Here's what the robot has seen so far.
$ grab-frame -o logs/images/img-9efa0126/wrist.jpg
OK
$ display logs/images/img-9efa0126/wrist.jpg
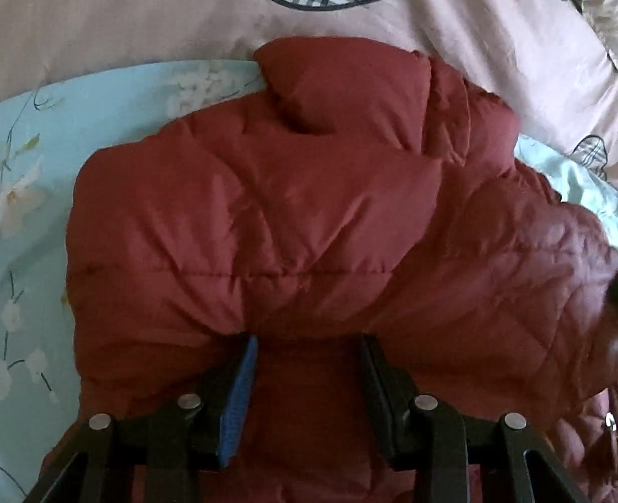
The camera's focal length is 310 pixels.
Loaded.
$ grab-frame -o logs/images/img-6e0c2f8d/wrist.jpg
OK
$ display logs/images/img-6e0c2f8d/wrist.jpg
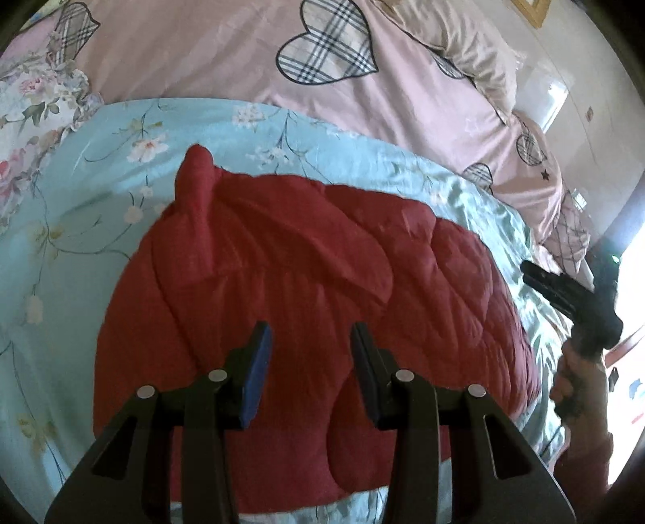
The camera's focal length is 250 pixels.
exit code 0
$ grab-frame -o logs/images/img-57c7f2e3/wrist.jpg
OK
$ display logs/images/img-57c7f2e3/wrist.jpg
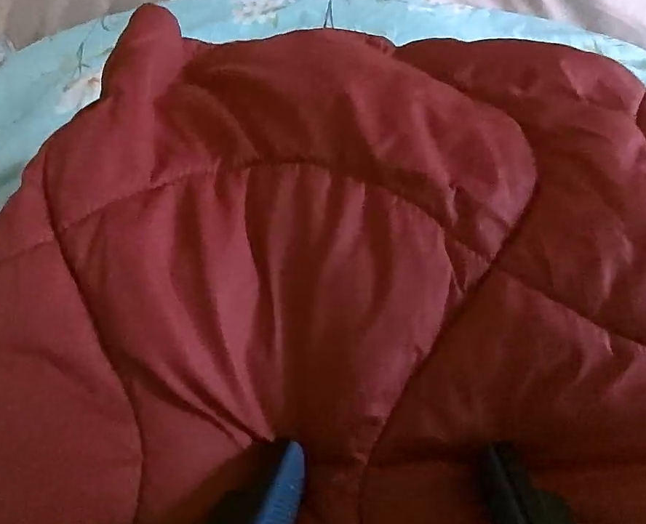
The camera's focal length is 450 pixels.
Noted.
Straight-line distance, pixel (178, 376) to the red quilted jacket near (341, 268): 5.3 centimeters.
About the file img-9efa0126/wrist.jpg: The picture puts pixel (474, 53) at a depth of 26.1 centimeters.
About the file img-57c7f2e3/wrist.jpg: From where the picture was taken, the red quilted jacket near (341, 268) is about 12.4 centimeters away.
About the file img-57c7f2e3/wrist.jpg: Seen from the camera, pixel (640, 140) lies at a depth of 15.6 centimeters.
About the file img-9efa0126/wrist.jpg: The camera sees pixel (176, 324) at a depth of 9.9 centimeters.
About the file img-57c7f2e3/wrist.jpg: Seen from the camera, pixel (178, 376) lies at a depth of 11.1 centimeters.
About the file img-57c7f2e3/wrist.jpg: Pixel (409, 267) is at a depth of 12.2 centimeters.
